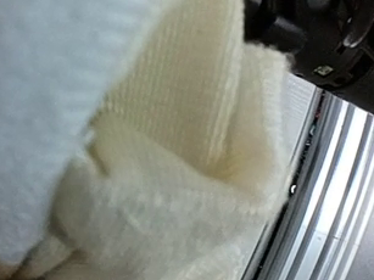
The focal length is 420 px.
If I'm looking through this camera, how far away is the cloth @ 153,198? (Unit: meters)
About 0.05 meters from the camera.

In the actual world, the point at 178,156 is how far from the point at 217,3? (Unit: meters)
approx 0.02 meters

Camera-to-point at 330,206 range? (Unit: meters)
Approximately 0.39 meters.

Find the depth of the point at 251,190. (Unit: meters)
The camera is 0.06 meters from the point at 251,190.

